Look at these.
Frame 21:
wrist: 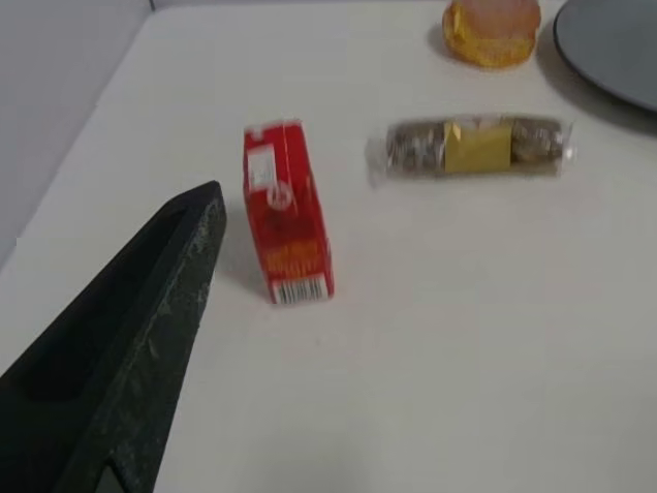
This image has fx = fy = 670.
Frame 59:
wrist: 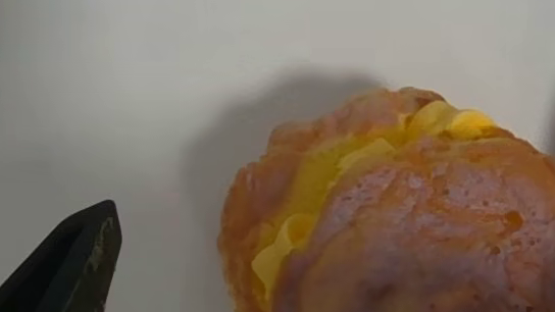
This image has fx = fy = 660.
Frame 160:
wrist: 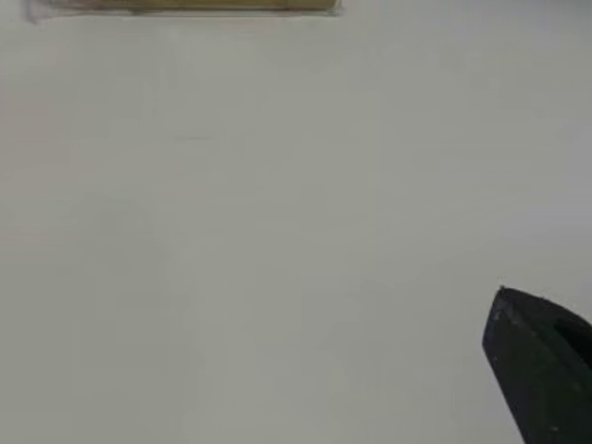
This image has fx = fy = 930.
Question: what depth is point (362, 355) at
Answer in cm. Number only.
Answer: 25.2

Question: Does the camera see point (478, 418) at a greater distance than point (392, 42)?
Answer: no

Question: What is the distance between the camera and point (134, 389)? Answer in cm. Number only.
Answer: 23.0

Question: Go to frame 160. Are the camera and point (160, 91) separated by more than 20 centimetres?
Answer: yes

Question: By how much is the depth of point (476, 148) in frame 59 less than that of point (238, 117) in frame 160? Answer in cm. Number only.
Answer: 20.9

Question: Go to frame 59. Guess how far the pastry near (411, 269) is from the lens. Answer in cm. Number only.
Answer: 11.2

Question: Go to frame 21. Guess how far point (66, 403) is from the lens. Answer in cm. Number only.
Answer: 7.8

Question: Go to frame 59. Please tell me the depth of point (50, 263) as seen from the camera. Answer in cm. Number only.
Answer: 10.2

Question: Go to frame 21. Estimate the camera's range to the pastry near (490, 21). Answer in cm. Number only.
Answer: 48.0

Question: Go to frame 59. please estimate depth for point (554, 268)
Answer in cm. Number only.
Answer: 11.1

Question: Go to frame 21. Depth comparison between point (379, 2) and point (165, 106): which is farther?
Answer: point (379, 2)

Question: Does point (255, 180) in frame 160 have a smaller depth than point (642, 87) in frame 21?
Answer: yes

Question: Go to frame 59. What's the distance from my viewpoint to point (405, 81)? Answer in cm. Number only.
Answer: 17.4

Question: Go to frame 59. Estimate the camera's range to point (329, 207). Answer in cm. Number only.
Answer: 12.2

